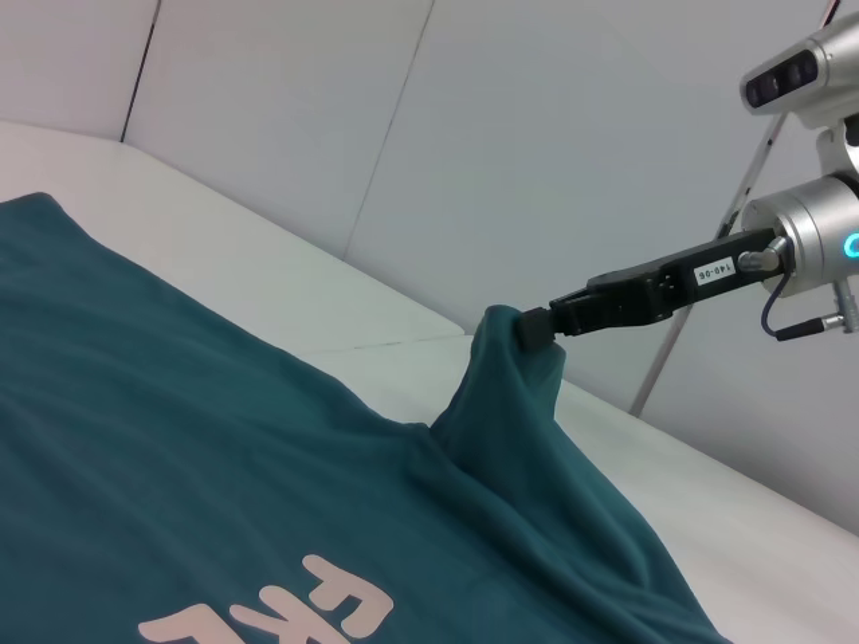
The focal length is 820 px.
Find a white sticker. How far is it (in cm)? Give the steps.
Position in the image: (716, 267)
Edges: (695, 278), (734, 265)
Apparent size = √((734 − 695)² + (278 − 265)²) = 41 px
True size ≈ 2.2 cm
Depth = focal length × true size / apparent size = 820 × 2.2 / 41 = 44.0 cm
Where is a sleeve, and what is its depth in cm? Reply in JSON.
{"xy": [512, 369], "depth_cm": 47.6}
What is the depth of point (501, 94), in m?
0.868
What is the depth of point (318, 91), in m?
0.978
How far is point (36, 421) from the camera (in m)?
0.393
